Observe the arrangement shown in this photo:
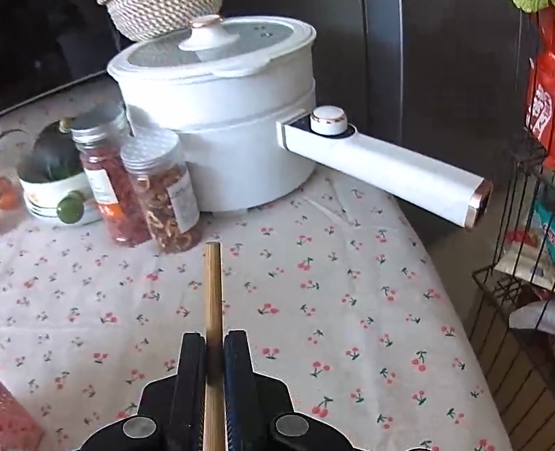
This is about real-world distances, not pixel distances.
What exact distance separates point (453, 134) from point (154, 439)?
72.6cm

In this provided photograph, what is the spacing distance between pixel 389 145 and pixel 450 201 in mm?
81

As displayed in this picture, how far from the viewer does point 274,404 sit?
9.0cm

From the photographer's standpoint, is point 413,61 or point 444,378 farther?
point 413,61

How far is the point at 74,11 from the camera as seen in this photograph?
1.747ft

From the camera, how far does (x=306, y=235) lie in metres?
0.439

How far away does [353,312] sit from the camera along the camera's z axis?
355mm

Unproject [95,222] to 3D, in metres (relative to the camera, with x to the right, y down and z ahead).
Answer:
(-0.223, -0.005, 0.485)

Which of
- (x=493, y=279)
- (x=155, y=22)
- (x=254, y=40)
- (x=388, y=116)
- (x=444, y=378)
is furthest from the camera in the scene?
(x=388, y=116)

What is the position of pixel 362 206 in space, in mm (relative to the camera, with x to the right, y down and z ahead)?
(95, -21, 467)

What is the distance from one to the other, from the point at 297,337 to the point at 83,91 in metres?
0.554

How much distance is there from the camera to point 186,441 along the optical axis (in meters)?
0.073

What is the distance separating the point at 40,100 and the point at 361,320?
1.968 ft

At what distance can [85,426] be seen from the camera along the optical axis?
0.277 m

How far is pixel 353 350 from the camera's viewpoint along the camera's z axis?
1.066ft

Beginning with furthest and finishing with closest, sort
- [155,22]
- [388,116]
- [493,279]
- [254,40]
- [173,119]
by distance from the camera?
[388,116], [493,279], [155,22], [254,40], [173,119]

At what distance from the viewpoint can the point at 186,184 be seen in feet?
1.315

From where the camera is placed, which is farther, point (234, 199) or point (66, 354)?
point (234, 199)

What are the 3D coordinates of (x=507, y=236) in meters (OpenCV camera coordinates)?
(0.289, 0.012, 0.470)

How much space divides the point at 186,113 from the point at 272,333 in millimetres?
216

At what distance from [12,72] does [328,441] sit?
667 mm

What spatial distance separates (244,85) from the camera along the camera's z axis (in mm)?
370

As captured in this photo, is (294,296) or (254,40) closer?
(294,296)
